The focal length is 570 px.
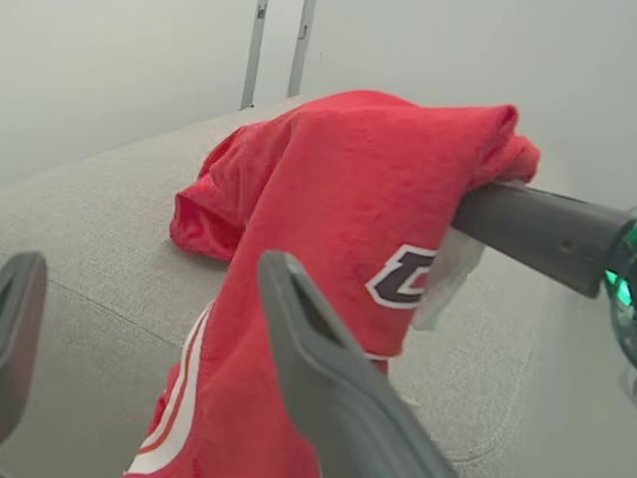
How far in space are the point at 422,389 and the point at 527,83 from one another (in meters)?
1.196

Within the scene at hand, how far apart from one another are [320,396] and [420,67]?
153.4 centimetres

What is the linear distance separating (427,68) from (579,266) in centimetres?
141.4

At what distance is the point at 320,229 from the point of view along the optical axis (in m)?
0.186

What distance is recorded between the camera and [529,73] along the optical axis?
4.649ft

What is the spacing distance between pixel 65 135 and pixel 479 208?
95.2 centimetres

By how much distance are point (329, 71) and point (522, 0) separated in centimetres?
49.3

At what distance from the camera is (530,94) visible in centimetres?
142.9

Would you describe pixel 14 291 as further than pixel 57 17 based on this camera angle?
No

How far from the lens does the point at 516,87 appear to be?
143.7 cm

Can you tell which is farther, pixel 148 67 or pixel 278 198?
pixel 148 67

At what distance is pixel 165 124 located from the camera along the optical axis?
51.18 inches

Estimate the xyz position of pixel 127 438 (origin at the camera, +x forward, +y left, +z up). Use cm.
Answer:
(40.1, 13.8, -14.9)

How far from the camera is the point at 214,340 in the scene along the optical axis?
20.9cm

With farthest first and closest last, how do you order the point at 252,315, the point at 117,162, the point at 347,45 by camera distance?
1. the point at 347,45
2. the point at 117,162
3. the point at 252,315

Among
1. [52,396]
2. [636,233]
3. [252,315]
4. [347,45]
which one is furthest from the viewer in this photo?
[347,45]

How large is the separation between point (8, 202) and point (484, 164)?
483 mm

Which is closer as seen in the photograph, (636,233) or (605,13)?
(636,233)

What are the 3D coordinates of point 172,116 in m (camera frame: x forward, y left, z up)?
(1.318, 0.342, 0.296)

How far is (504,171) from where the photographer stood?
19.6cm

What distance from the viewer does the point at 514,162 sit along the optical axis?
19.6cm

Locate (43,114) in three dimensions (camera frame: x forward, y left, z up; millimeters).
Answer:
(905, 471, 218)

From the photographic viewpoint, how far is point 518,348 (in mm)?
487
